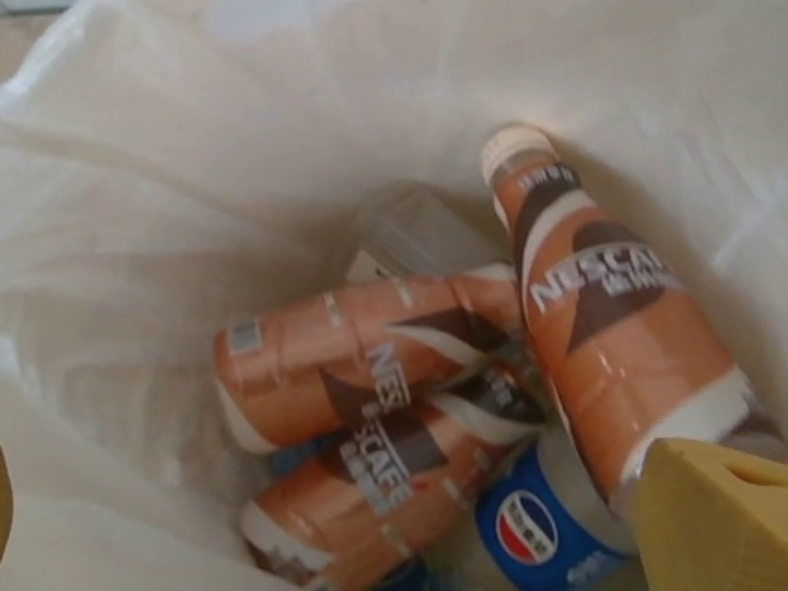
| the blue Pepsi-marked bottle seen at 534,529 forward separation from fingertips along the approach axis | 0.131 meters. |
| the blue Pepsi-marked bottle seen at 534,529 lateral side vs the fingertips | Right. |
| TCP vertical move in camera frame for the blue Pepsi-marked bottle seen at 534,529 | Down. |
